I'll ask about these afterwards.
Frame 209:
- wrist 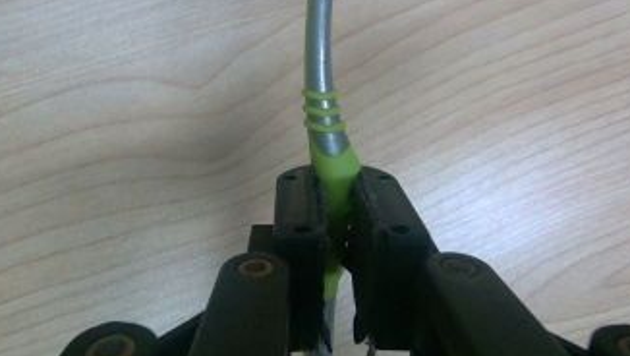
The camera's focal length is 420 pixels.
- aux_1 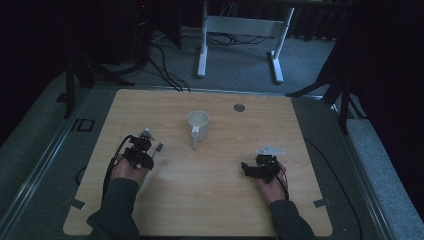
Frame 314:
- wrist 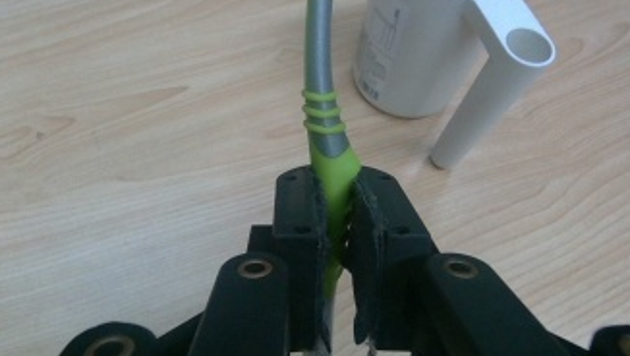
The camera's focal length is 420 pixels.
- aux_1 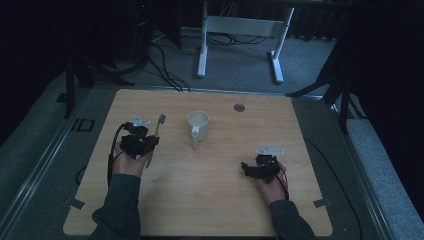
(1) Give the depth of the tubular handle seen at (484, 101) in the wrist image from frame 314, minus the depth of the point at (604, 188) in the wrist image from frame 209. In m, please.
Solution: 0.047 m
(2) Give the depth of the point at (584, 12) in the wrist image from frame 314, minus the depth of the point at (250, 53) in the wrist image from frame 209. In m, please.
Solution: 0.208 m
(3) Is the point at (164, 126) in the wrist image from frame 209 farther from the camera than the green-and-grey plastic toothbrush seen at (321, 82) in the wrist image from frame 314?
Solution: Yes
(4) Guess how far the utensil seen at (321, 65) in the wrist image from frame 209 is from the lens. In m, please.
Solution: Roughly 0.094 m
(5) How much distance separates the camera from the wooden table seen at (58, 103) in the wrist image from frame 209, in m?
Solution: Roughly 0.133 m
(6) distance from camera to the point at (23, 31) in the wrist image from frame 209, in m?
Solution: Roughly 0.131 m
